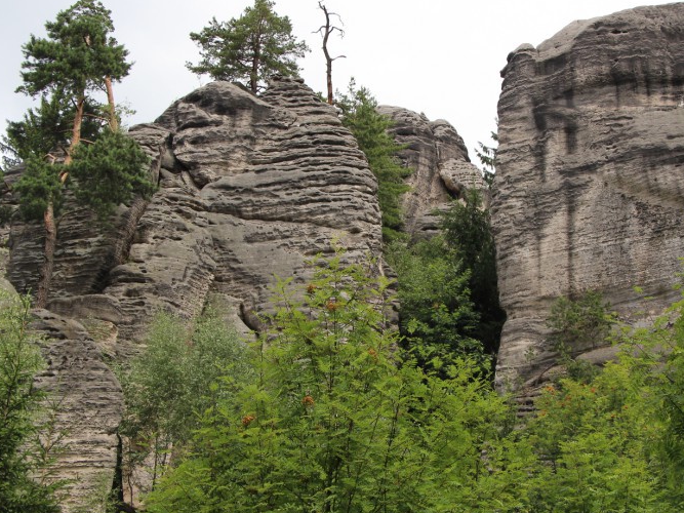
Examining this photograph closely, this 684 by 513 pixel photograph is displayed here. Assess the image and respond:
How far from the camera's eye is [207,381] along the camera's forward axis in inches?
952

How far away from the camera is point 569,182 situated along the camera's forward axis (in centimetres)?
3205

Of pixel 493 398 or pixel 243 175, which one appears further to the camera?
pixel 243 175

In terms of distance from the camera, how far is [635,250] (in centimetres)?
2987

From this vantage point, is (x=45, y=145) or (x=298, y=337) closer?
(x=298, y=337)

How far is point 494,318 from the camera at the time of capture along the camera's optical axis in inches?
1443

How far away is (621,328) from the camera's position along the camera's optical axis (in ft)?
41.8

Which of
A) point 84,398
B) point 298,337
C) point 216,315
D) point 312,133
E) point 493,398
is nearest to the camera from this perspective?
point 298,337

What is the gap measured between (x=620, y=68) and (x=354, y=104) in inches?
718

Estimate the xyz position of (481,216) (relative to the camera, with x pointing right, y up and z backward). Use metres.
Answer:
(6.09, 1.72, -39.87)

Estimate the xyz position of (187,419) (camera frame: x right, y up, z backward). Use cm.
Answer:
(-406, -427, -2454)

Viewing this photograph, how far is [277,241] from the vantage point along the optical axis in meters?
33.3

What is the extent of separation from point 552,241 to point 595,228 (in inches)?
61.0

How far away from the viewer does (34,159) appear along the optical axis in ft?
105

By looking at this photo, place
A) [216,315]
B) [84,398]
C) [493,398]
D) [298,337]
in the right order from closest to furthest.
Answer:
[298,337]
[493,398]
[84,398]
[216,315]

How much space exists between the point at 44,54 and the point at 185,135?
6255 mm

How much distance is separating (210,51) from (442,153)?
15191 mm

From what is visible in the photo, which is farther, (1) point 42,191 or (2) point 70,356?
(1) point 42,191

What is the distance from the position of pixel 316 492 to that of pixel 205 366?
1588 centimetres

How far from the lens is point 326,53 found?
49.6m

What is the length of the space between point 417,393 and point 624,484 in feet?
10.8

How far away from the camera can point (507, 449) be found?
14840 mm

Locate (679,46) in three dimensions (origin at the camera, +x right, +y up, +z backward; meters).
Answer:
(12.56, 7.81, -33.47)
